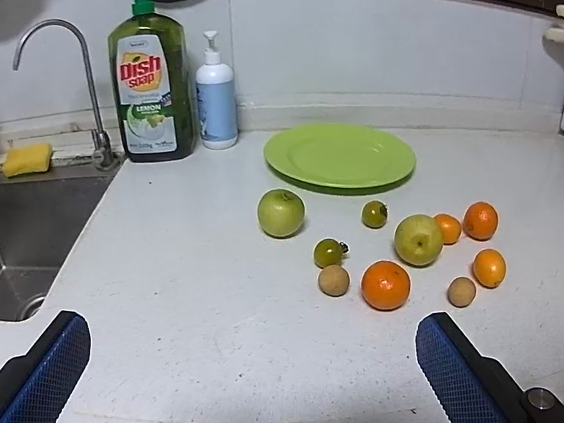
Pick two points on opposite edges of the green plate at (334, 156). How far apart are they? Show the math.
Actual span ≈ 22.0 cm
Edge pixels: (264, 153), (415, 159)
Apparent span = √((415 - 264)² + (159 - 153)²) = 151 px
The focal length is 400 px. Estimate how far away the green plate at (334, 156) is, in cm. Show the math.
Depth = focal length × actual span / apparent span = 400 × 22.0 / 151 = 58.3 cm
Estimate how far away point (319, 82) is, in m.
0.67
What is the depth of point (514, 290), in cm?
32.0
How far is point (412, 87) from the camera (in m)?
0.67
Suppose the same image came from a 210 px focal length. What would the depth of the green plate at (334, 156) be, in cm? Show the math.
Depth = focal length × actual span / apparent span = 210 × 22.0 / 151 = 30.6 cm
